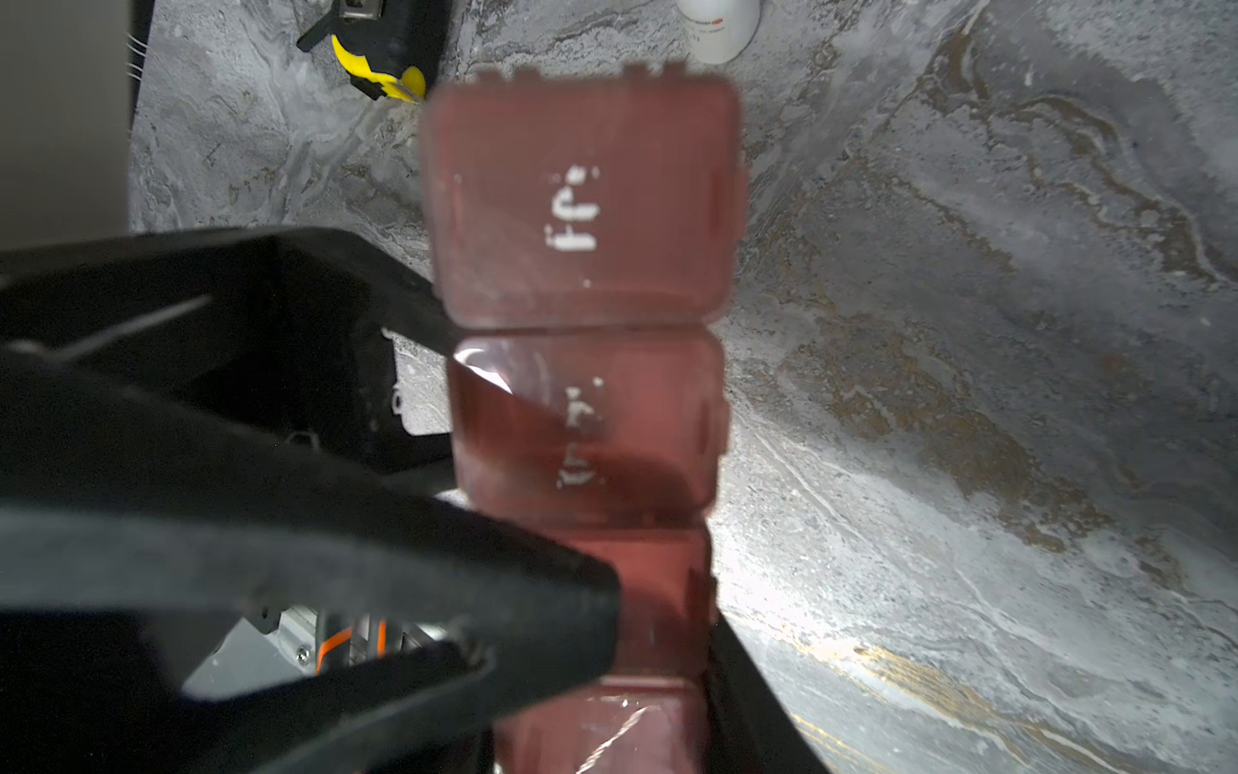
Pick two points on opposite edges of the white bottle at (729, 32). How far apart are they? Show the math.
Physical size ≈ 3.3 cm
Edges: (685, 32), (754, 32)
Size in the image = 754 − 685 = 69 px
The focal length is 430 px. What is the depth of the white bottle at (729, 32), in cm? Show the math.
Distance from the camera = focal length × physical size ÷ size in the image = 430 × 3.3 ÷ 69 = 20.6 cm
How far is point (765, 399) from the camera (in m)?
0.201
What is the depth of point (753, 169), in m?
0.205
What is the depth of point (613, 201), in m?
0.054
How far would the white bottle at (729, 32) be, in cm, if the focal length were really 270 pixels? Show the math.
Distance from the camera = focal length × physical size ÷ size in the image = 270 × 3.3 ÷ 69 = 12.9 cm
